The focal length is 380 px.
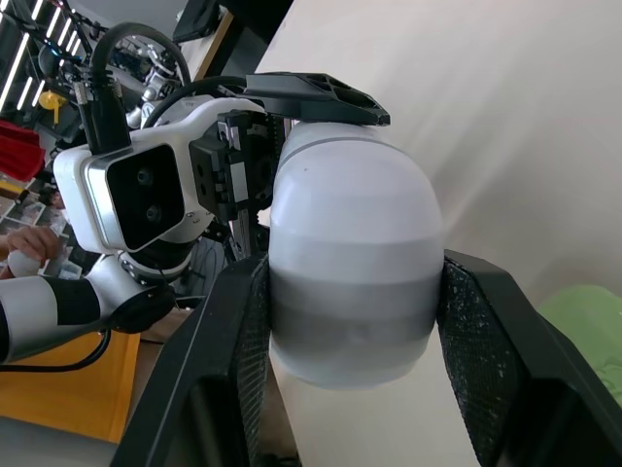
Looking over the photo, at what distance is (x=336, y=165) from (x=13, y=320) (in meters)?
0.319

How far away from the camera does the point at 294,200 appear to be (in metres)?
0.084

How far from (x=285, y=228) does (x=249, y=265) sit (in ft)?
0.038

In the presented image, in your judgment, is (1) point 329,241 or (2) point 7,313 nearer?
(1) point 329,241

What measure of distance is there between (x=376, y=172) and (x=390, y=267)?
23 mm

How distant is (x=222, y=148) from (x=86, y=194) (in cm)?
5.8

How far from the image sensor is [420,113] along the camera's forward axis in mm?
298

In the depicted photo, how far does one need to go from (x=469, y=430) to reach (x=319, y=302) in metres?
0.040

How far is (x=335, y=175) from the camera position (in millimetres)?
86

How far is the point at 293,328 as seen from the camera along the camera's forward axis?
8.6 cm

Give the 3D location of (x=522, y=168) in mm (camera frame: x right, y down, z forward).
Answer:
(112, -34, 202)

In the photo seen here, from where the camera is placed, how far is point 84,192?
0.149 metres

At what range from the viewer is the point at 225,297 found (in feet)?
0.234

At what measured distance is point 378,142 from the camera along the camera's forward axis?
0.101 m

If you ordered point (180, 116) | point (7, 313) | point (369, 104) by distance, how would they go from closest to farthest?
point (369, 104)
point (180, 116)
point (7, 313)

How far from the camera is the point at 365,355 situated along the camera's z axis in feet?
0.276

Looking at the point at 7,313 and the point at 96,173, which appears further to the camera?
the point at 7,313

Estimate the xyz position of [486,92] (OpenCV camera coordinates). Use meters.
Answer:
(0.113, -0.091, 0.247)

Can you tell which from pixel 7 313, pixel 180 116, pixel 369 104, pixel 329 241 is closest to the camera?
pixel 329 241

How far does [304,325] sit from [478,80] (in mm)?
242

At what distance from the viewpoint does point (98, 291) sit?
332 millimetres

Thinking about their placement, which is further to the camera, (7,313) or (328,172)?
(7,313)

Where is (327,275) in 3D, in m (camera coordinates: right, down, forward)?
(0.003, 0.009, 0.080)
